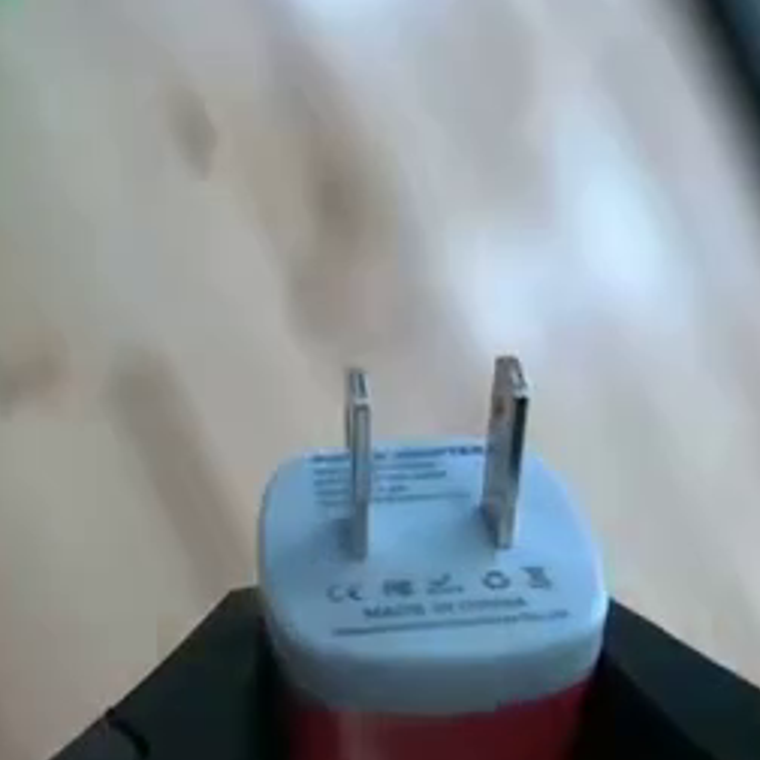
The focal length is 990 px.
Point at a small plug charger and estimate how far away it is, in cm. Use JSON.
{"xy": [429, 592], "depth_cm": 8.2}
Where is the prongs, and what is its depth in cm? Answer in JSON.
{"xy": [508, 435], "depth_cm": 8.4}
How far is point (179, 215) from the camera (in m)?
0.257
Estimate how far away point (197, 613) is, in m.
0.237
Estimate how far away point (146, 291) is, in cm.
24.7
